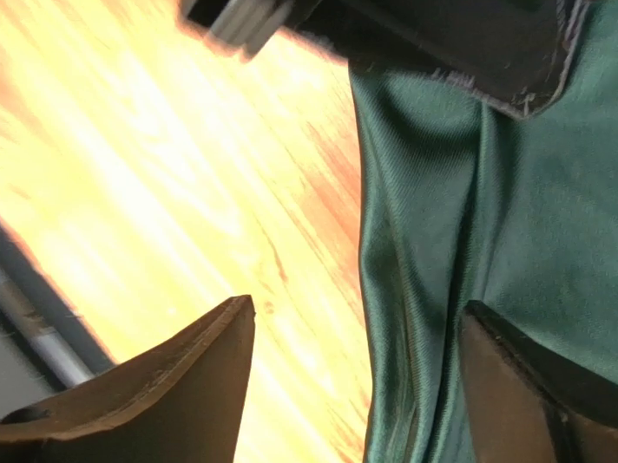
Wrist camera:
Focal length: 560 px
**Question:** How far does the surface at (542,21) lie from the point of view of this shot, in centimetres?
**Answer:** 11.4

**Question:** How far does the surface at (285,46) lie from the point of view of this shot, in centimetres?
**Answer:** 17.6

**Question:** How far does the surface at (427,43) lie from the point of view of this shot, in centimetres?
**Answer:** 10.7

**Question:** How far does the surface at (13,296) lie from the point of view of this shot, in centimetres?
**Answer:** 24.8

